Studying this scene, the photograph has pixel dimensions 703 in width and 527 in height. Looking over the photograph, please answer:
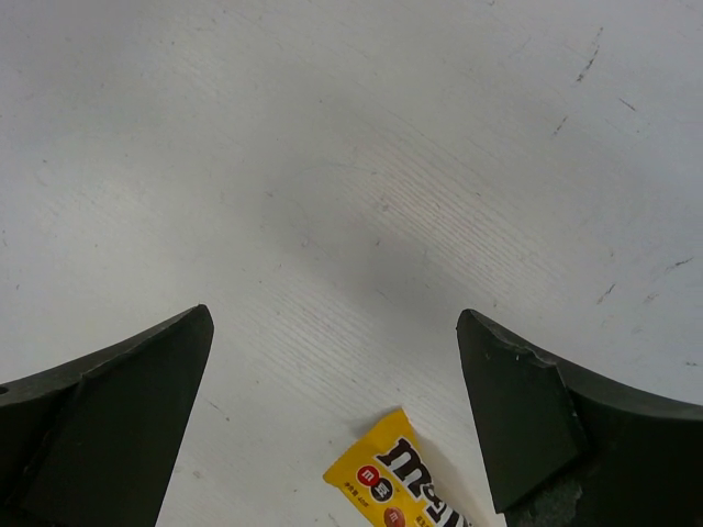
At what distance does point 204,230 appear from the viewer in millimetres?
290

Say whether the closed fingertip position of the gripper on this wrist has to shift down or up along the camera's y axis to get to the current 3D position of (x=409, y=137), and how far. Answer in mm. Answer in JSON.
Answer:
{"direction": "up", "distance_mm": 99}

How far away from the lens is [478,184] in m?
0.263

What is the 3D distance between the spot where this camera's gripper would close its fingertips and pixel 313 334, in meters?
0.138

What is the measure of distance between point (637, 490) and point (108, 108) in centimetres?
34.5

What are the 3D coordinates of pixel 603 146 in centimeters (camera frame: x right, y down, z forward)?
(14.9, -7.3, 25.1)

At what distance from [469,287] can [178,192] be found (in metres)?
0.203

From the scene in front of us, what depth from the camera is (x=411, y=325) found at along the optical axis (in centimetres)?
27.4

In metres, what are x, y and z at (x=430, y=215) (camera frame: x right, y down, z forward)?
(0.049, -0.034, 0.268)

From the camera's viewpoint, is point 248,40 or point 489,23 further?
point 248,40

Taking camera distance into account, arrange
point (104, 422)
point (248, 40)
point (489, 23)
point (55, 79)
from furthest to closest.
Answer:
1. point (55, 79)
2. point (248, 40)
3. point (489, 23)
4. point (104, 422)

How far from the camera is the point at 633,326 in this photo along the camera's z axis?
25.5cm

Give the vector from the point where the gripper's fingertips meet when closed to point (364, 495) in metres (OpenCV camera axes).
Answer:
(0.013, 0.109, 0.088)

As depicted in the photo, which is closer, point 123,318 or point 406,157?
point 406,157

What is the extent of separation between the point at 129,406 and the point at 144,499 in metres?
0.026

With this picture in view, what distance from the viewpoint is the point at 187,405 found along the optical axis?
0.426ft

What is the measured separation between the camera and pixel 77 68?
296 mm

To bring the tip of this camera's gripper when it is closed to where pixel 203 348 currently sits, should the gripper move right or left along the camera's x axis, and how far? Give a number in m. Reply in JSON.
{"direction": "left", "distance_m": 0.043}

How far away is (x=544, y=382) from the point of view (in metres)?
0.086

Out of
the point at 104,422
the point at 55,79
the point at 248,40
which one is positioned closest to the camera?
the point at 104,422

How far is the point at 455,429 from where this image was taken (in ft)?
0.900

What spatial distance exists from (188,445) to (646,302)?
0.313m

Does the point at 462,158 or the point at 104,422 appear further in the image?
the point at 462,158

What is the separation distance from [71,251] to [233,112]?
0.507 feet

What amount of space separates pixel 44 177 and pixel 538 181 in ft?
1.104

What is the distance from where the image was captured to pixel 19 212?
31.0 centimetres

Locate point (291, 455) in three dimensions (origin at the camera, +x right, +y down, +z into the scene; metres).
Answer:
(-0.041, 0.126, 0.291)
